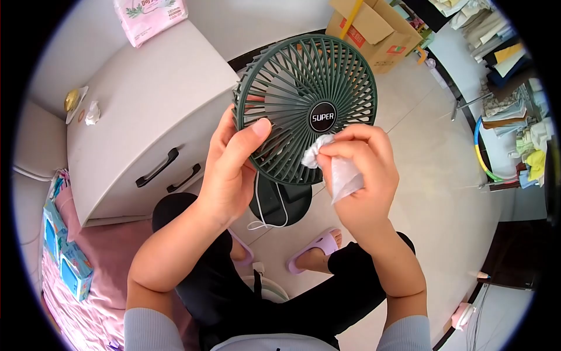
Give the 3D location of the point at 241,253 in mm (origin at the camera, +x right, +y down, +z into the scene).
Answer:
(-162, 267, 613)

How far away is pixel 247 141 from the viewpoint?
13.6 cm

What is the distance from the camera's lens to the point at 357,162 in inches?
5.85

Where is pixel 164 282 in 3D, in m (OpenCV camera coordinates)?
(-0.177, 0.148, 0.186)

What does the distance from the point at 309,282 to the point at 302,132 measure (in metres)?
0.664

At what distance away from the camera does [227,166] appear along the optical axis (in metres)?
0.145

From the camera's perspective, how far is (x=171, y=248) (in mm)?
176

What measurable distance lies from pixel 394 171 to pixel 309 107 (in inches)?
4.01

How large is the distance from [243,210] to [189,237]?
2.80 inches

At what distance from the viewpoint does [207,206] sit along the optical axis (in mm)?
166

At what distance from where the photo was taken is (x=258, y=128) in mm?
138

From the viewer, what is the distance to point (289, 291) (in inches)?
24.99

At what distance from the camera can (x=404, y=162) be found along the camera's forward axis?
1.907m

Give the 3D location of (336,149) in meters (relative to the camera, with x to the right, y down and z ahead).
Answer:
(0.048, -0.030, 0.162)

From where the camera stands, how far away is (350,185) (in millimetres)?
165
